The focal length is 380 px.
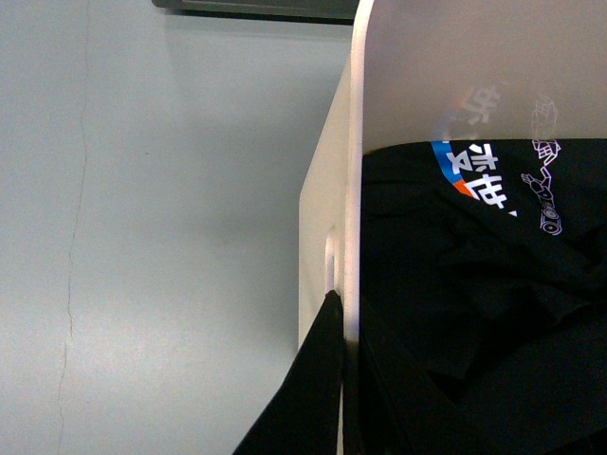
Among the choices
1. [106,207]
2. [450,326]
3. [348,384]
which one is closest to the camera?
[348,384]

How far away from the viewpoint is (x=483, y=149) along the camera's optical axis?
0.297m

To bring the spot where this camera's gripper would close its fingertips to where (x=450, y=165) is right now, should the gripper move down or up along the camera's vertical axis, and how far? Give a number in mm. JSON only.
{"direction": "up", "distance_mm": 72}

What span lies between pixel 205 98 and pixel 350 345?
0.333 metres

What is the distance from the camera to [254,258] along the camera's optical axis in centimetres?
34.4

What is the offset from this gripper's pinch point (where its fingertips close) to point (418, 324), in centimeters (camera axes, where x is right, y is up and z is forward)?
(7.6, -5.0, 17.9)

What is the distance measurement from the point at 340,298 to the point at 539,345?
0.763 ft

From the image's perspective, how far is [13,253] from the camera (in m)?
0.342

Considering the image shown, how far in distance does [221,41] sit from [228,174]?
0.133 m

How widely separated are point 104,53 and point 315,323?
15.49 inches

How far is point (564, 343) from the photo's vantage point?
0.833 ft

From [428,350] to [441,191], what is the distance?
119 mm

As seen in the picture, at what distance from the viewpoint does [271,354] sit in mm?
336

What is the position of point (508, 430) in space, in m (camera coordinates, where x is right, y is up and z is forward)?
(0.134, -0.128, 0.243)

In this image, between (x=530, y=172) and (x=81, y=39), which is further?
(x=81, y=39)

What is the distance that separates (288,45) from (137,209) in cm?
21.2

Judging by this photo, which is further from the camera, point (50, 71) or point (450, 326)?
point (50, 71)

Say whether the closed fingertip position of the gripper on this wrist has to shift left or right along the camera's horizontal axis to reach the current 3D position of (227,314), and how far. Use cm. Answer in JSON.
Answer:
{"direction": "left", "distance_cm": 7.8}

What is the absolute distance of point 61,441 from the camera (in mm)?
320

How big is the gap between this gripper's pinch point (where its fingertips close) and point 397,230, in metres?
0.206

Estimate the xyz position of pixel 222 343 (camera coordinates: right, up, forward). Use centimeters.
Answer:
(-7.2, -9.8, 33.6)

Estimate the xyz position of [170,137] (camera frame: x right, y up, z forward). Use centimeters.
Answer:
(-12.5, 8.9, 35.4)

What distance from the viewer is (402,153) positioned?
0.298 m

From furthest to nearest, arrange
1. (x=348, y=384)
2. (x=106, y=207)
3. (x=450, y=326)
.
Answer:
1. (x=106, y=207)
2. (x=450, y=326)
3. (x=348, y=384)

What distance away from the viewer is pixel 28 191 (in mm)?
348

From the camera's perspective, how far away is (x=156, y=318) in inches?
13.24

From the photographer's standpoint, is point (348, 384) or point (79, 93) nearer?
point (348, 384)
